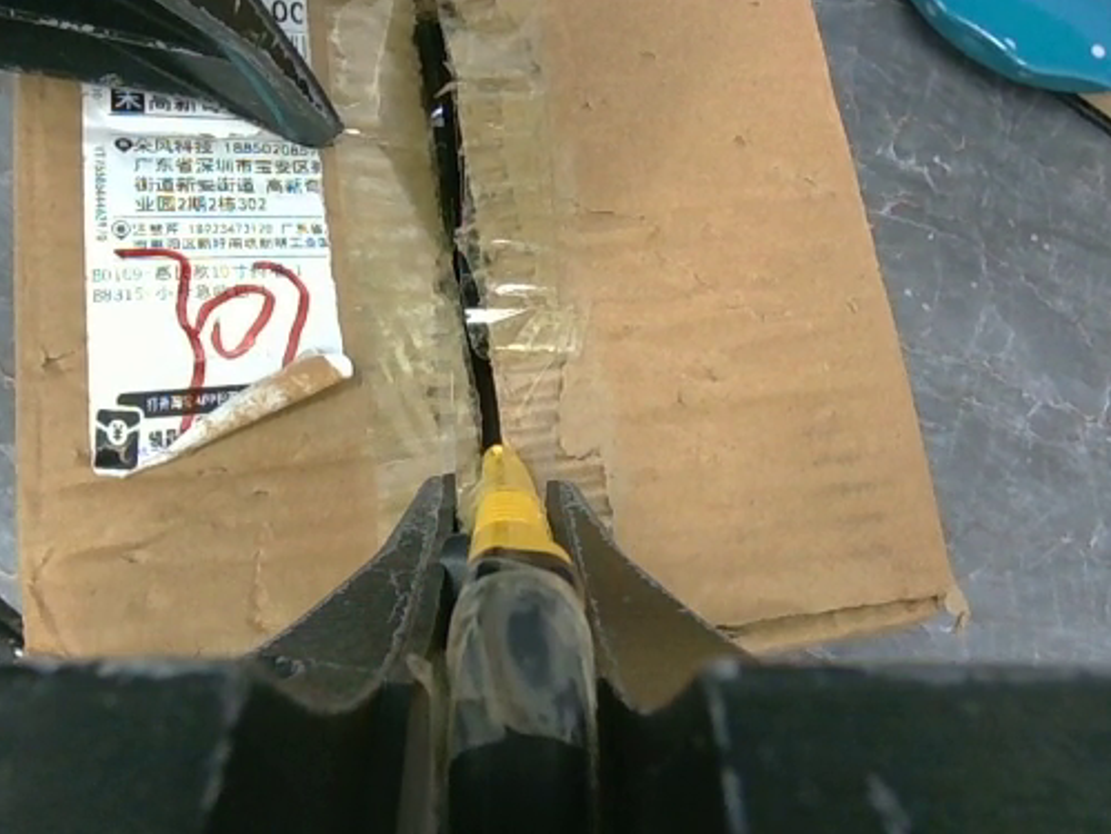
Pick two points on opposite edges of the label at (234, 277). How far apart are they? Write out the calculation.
Real span ≈ 5.0 cm
Endpoints: (88, 281), (332, 275)
Span in pixels = √((332 - 88)² + (281 - 275)²) = 244 px
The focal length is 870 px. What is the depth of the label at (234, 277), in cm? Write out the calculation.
Depth = focal length · real span / span in pixels = 870 · 5.0 / 244 = 17.8 cm
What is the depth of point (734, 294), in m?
0.191
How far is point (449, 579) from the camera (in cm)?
10.1
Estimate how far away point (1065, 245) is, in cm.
42.6
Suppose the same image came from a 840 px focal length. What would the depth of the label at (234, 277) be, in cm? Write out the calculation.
Depth = focal length · real span / span in pixels = 840 · 5.0 / 244 = 17.2 cm
